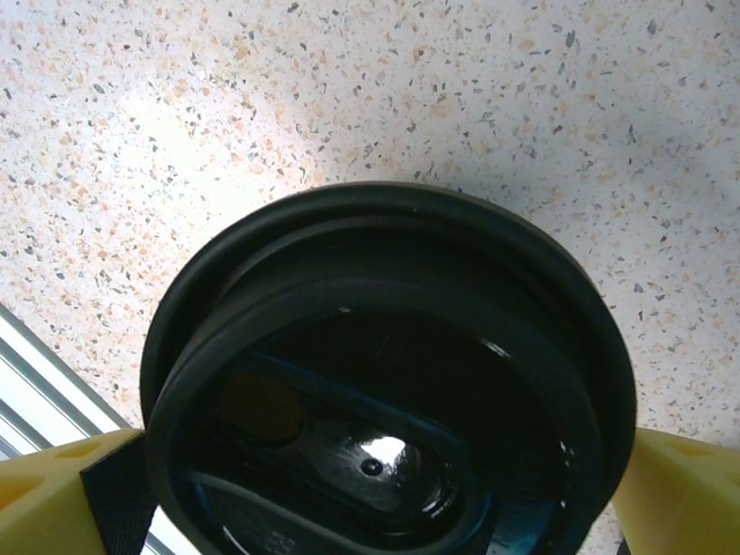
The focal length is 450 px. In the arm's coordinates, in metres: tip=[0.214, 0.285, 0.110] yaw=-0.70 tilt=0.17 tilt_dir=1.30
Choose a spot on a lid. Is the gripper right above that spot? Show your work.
Lid: at (382, 382)
Spot straight below the gripper: (378, 450)
Gap right in the picture ~ 0.002 m
Gap up in the picture ~ 0.027 m
Picture right, in the arm's axes = (cos(yaw), sin(yaw)) = (cos(-0.70), sin(-0.70)) = (0.765, -0.644)
Picture up, in the arm's axes = (-sin(yaw), cos(yaw)) = (0.644, 0.765)
Move = gap right * picture right + gap up * picture up = 0.002 * (0.765, -0.644) + 0.027 * (0.644, 0.765) = (0.019, 0.019) m
Goal = tip + move = (0.214, 0.285) + (0.019, 0.019) = (0.233, 0.304) m
Length of the move = sqrt(0.019**2 + 0.019**2) = 0.027 m
Lined up (within 0.02 m)? 0.027 >= 0.02, so no
